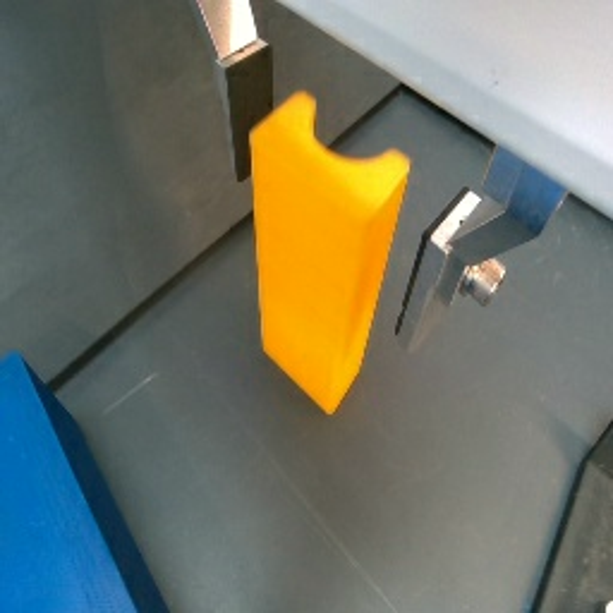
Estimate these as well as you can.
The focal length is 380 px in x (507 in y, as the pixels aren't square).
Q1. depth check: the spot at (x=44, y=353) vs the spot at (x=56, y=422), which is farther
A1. the spot at (x=44, y=353)

